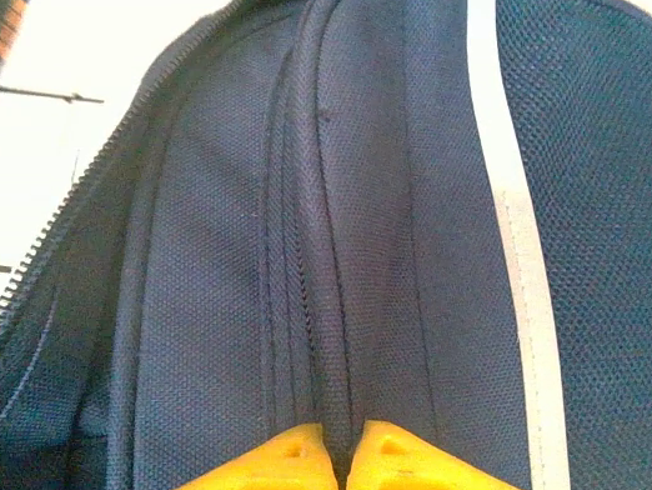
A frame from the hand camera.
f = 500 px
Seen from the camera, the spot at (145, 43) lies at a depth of 11 inches.
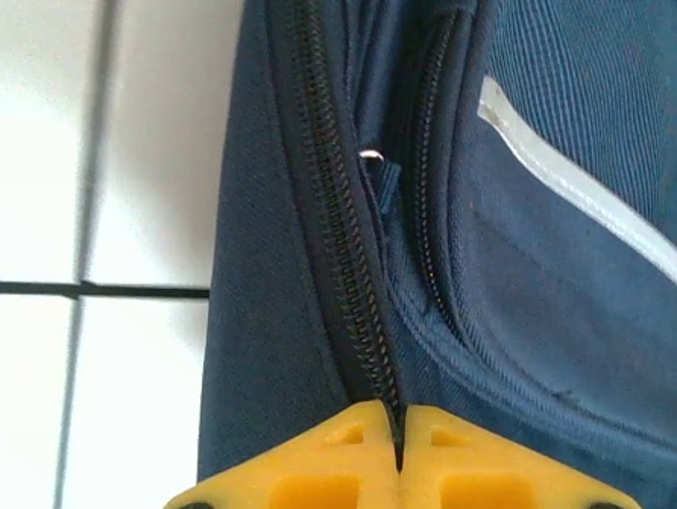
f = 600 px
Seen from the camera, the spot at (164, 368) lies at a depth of 7 inches.
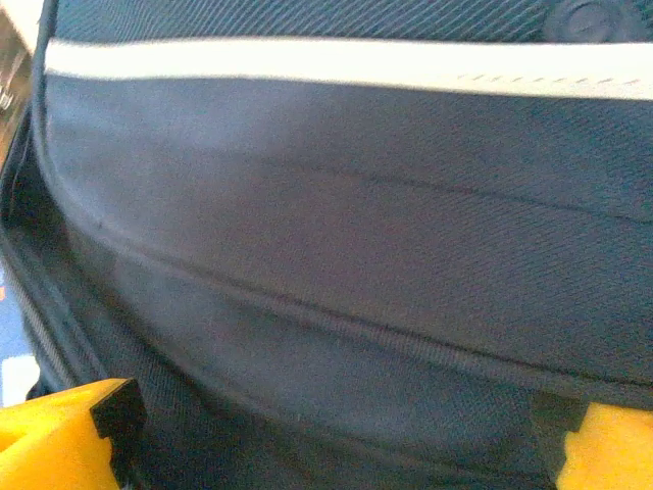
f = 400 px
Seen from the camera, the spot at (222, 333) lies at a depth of 4 inches.
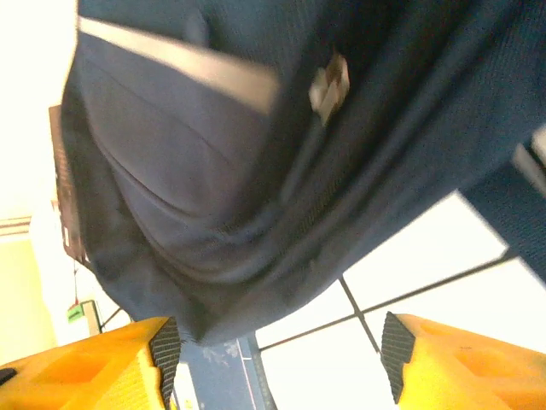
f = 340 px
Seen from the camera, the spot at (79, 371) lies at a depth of 3 inches.
